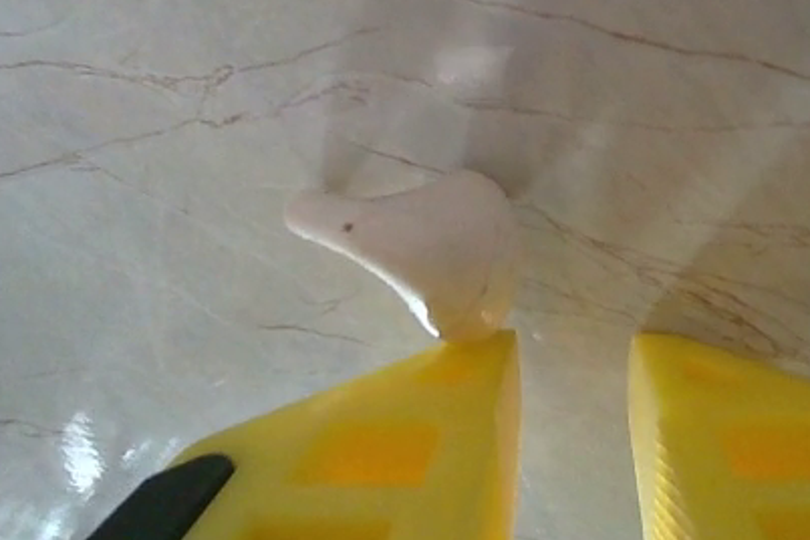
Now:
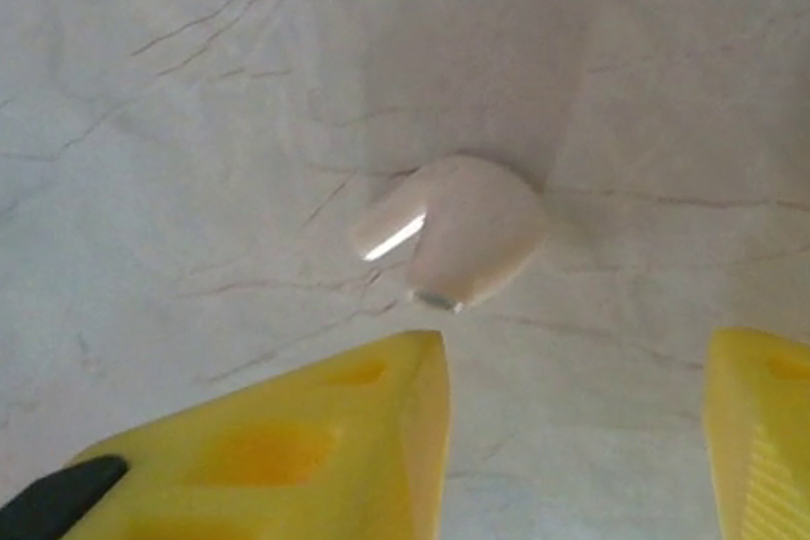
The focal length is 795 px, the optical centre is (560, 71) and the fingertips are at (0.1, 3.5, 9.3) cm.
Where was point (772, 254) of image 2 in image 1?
[735, 125]
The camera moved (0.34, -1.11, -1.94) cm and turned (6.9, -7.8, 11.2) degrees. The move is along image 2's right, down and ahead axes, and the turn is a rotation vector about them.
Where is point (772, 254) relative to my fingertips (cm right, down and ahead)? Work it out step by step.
Match in image 1: (735, 125)
Lens distortion: small
Without the rotation = (735, 125) rotated by (-6.9, 7.8, -11.2) degrees = (873, 178)
Parallax in x = 873 − 772 = 101 px
Pixels from centre = 873 − 560 = 313 px
Depth = (focal length × move right − pixels from centre × move ahead) / parallax = (795 × 0.34 − 313 × (-1.94)) / 101 = (270.3 − (-607.22)) / 101 = 877.52 / 101 = 8.7 cm
Right of the camera = (x − centre x) × depth / focal length = (772 − 560) × 8.7 / 795 = 2.3 cm
Down from the camera = (y − centre y) × depth / focal length = (254 − 71) × 8.7 / 795 = 2.0 cm
Offset = (right, down, depth) − fingertips = (2.3, 2.0, 8.7) − (0.1, 3.5, 9.3) = (2.2, -1.5, -0.6) cm
Between the fingers? maybe
